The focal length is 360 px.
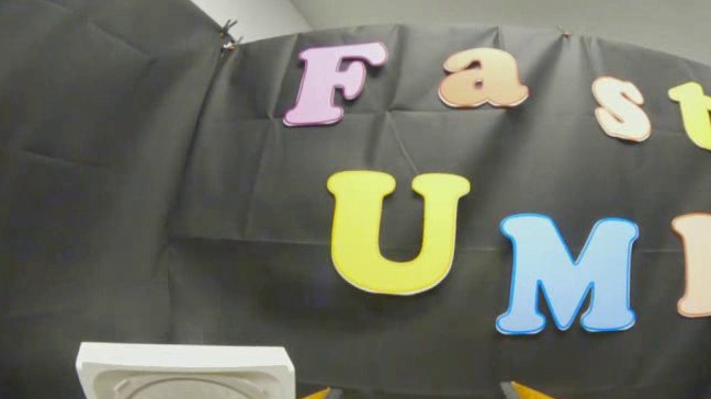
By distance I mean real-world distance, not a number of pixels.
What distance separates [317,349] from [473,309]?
15.81 inches

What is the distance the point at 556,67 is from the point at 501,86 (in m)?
0.20

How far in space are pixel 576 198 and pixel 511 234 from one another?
19.8 centimetres

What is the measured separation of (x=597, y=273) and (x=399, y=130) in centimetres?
65.4

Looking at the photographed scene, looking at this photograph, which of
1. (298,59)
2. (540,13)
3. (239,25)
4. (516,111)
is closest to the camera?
(516,111)

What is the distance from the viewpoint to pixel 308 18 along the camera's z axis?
8.735ft

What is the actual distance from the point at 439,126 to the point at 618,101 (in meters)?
0.54

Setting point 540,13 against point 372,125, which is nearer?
point 372,125

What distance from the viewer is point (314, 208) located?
0.92 metres

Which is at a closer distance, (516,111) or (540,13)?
(516,111)

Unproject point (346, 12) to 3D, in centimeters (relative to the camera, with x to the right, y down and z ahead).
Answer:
(-14.8, -176.3, 253.3)

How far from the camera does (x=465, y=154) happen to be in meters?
0.86

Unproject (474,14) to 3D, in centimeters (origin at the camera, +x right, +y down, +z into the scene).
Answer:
(80.4, -161.8, 219.6)

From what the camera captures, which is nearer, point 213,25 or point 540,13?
point 213,25

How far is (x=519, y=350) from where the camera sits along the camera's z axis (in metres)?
0.66

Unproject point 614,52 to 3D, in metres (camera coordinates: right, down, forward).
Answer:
(0.790, -0.586, 0.808)

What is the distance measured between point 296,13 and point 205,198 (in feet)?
7.48

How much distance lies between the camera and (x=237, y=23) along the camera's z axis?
135.3 centimetres

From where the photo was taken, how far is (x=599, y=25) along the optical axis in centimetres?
177.7

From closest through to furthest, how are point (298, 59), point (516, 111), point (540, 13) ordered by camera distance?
point (516, 111) < point (298, 59) < point (540, 13)

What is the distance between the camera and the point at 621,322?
0.58 metres

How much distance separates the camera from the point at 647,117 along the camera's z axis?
713 millimetres

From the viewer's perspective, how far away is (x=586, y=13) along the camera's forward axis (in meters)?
1.74
